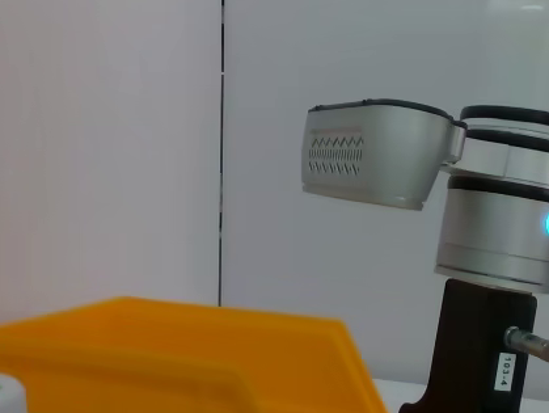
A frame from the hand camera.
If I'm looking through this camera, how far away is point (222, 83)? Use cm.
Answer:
90.3cm
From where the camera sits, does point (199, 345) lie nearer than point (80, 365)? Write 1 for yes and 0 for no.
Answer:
0
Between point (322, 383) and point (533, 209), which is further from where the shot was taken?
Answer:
Point (322, 383)
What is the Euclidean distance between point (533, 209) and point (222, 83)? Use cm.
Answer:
58.8cm
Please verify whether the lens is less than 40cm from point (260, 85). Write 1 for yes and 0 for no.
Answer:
0
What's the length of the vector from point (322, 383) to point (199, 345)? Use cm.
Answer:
9.3cm
